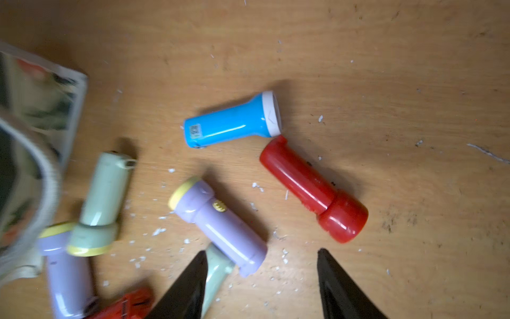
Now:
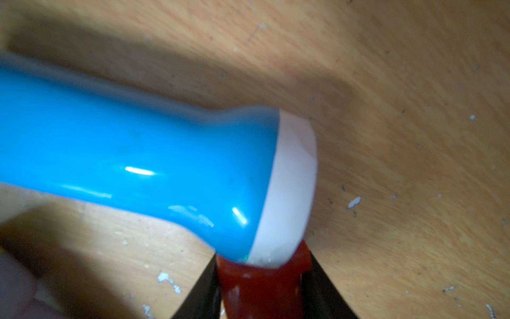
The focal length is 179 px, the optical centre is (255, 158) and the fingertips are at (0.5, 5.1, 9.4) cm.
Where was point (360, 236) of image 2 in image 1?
[334, 132]
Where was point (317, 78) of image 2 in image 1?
[279, 84]
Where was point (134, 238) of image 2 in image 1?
[239, 169]
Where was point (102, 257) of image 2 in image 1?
[231, 182]
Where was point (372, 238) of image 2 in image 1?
[342, 131]
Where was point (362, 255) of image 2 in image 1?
[341, 141]
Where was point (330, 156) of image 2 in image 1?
[299, 105]
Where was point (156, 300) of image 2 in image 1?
[255, 198]
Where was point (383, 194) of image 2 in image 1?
[332, 109]
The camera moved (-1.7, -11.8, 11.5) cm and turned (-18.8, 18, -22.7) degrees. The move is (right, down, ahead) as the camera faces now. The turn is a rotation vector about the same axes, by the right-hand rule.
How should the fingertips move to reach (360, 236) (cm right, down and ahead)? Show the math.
Same point in image 1: (334, 132)
Lens distortion: small
Corrected for the turn = (334, 132) rotated by (18.8, -18, 22.7) degrees = (293, 96)
Shift in y = 96 - 236 = -140 px
Pixels from centre = 96 - 158 = -62 px
Depth = (focal length · move down - pixels from centre · move ahead) / shift = (179 · (-11.8) - (-62) · 11.5) / (-140) = (-2112.2 - (-713)) / (-140) = -1399.2 / (-140) = 10.0 cm
Right of the camera ≈ 5.9 cm
Down from the camera ≈ 4.1 cm
Offset = (right, down, depth) - fingertips = (5.9, 4.1, 10.0) - (0.5, 5.1, 9.4) = (5.4, -1.0, 0.6) cm
If I closed now, would that point be between the fingertips? no
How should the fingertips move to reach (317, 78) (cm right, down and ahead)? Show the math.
Same point in image 1: (279, 84)
Lens distortion: small, but non-square pixels can throw off triangulation
Estimated depth ≈ 8.1 cm
Right of the camera ≈ 2.8 cm
Down from the camera ≈ -3.4 cm
Offset = (right, down, depth) - fingertips = (2.8, -3.4, 8.1) - (0.5, 5.1, 9.4) = (2.3, -8.5, -1.3) cm
If I closed now, would that point be between the fingertips? no
